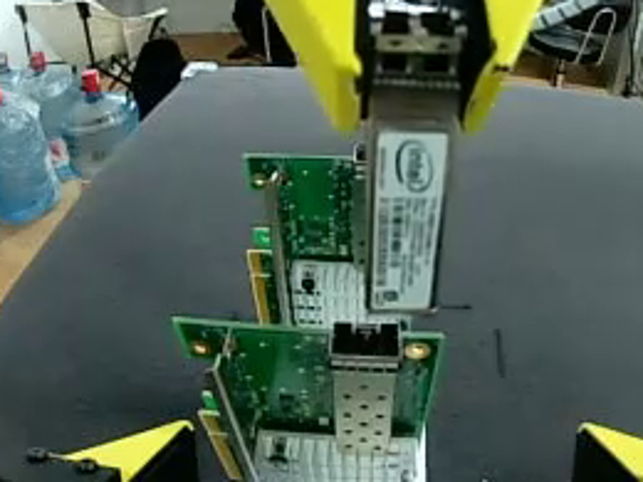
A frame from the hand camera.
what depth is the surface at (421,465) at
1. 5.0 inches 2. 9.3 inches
2
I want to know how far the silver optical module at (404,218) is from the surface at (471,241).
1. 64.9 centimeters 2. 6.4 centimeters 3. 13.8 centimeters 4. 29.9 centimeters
4
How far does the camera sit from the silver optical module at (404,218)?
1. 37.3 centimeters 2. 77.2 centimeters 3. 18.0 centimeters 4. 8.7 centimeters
4
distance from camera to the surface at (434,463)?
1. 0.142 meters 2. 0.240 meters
2
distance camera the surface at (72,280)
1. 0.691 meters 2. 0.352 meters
2
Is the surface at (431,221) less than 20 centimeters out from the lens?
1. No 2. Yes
2
